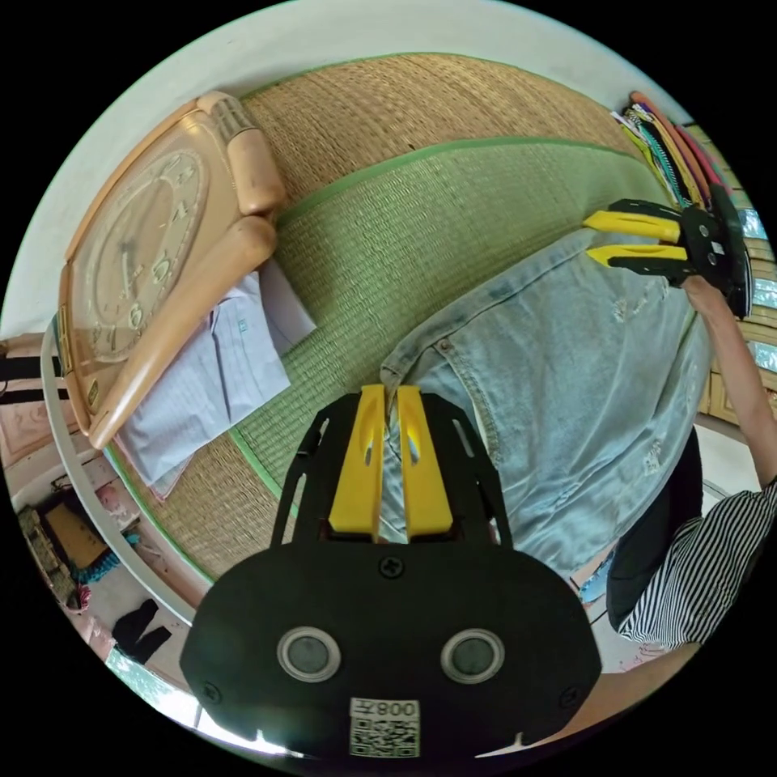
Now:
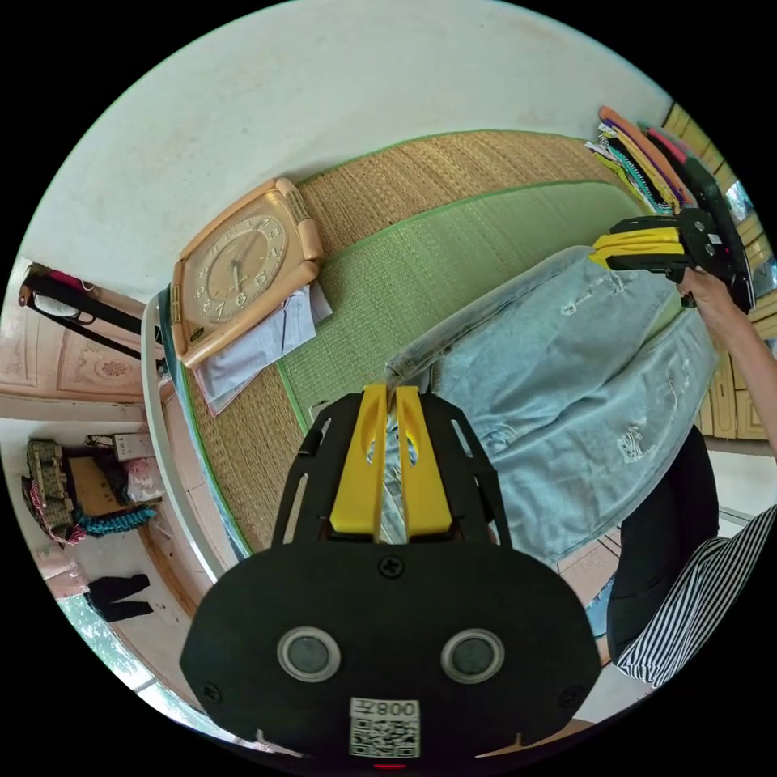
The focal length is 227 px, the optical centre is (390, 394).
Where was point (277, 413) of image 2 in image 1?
[251, 500]
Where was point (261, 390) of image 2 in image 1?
[214, 469]
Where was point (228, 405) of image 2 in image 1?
[175, 487]
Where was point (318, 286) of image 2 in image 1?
[278, 273]
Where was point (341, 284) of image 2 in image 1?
[324, 259]
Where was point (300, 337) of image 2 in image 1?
[259, 391]
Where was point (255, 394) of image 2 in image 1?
[207, 474]
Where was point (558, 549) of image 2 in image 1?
[584, 560]
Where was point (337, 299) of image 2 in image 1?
[320, 292]
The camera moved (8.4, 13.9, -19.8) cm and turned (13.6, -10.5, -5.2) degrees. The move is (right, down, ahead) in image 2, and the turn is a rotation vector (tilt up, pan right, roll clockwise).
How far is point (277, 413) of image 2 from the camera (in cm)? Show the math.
Match in image 1: (251, 500)
Lens distortion: too large to triangulate
Depth ≈ 42.9 cm
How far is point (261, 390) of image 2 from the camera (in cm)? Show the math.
Match in image 1: (214, 469)
Lens distortion: too large to triangulate
Depth ≈ 43.6 cm
